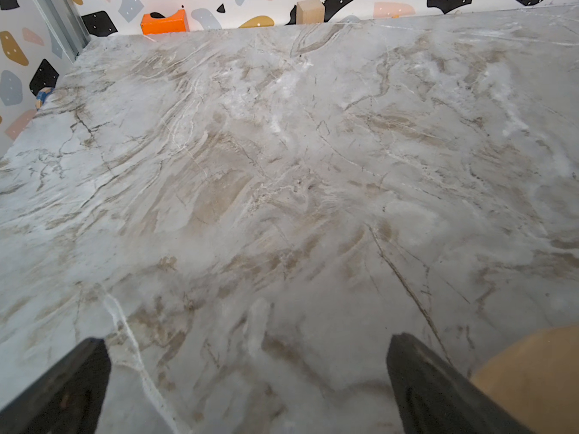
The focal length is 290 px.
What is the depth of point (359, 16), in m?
0.40
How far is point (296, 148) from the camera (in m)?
0.24
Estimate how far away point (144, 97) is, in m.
0.31
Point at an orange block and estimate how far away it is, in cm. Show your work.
Pixel: (163, 22)
Edge pixels: (140, 26), (187, 19)
Span in the image = √((187 - 140)² + (26 - 19)²) = 48 px
Real span ≈ 6.4 cm
Distance from the camera = focal length · real span / span in the image = 290 · 6.4 / 48 = 38.7 cm
